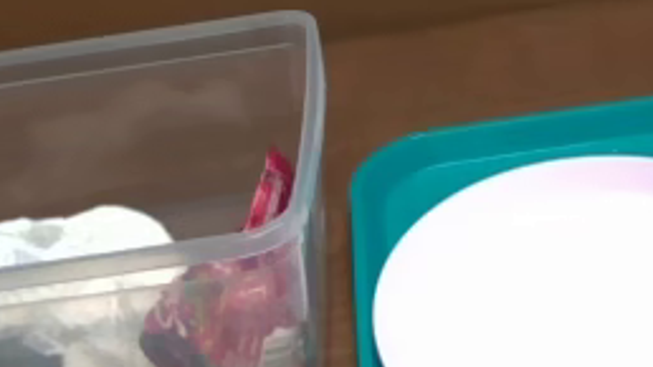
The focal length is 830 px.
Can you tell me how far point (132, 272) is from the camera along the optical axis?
256mm

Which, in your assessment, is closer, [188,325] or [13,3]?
[188,325]

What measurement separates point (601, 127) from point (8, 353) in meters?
0.31

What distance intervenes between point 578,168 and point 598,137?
6.1cm

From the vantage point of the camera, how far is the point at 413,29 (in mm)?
606

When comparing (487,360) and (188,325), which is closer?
(188,325)

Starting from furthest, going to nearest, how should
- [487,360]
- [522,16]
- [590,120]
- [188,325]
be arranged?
[522,16] → [590,120] → [487,360] → [188,325]

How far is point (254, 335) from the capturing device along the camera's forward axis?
11.02 inches

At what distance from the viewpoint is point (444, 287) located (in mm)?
343

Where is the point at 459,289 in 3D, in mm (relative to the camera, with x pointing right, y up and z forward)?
(55, -44, 343)

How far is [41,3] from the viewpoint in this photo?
62.3 centimetres

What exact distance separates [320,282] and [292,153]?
0.405 ft

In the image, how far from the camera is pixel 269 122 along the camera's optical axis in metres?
0.42

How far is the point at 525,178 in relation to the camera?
379 mm

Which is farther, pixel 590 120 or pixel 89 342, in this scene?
pixel 590 120

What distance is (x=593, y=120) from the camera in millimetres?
431

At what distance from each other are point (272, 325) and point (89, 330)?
0.06 meters

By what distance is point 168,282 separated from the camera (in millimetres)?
260

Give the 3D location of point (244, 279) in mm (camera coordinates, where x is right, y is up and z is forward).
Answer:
(-26, -30, 264)

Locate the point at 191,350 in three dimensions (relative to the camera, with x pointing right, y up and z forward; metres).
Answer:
(-0.045, -0.056, 0.280)

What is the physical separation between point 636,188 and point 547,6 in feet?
0.88

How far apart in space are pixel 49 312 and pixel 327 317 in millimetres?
130

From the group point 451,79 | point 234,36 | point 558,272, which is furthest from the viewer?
point 451,79
